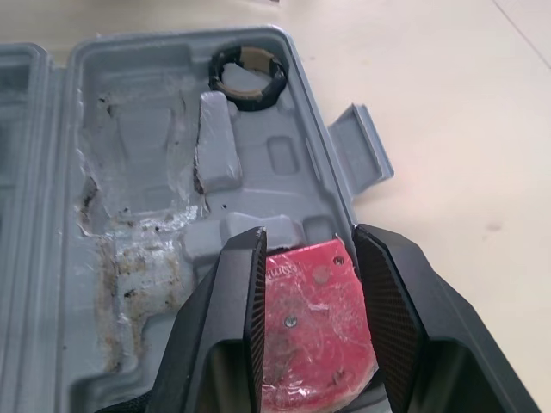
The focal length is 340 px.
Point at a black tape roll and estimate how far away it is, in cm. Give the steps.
Location: (250, 58)
Opposite edges: (209, 78), (286, 78)
Size in the image = 286 - 209 = 77 px
Physical size ~ 4.2 cm
Distance = focal length * physical size / size in the image = 340 * 4.2 / 77 = 18.5 cm
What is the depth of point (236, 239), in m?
0.087
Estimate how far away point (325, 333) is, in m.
0.122
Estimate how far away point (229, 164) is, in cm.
15.8
